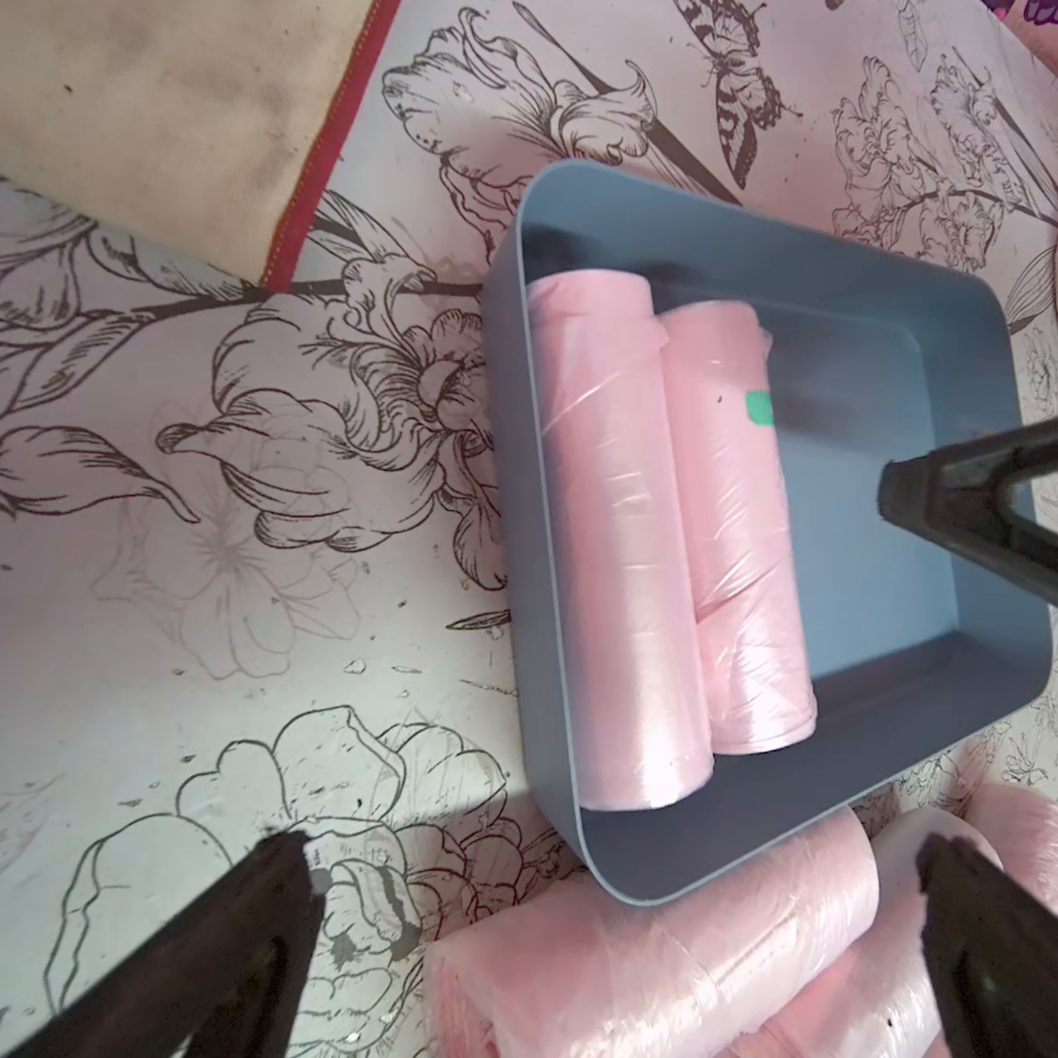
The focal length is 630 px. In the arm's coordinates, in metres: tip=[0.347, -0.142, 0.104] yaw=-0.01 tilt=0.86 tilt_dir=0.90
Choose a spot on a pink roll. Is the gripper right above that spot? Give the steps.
Pink roll: at (717, 379)
Going straight down, the gripper lands at: (423, 770)
Error right in the image ≈ 0.065 m
Error up in the image ≈ 0.102 m
Image right, in the arm's axes = (cos(yaw), sin(yaw)) = (cos(-0.01), sin(-0.01)) = (1.000, -0.010)
Image up, in the arm's axes = (-sin(yaw), cos(yaw)) = (0.010, 1.000)
Move = error right × image right + error up × image up = 0.065 × (1.000, -0.010) + 0.102 × (0.010, 1.000) = (0.066, 0.101) m
New position = tip + move = (0.347, -0.142) + (0.066, 0.101) = (0.413, -0.041) m
Length of the move = √(0.066² + 0.101²) = 0.121 m
Lined up (within 0.02 m)? 0.121 ≥ 0.02, so no
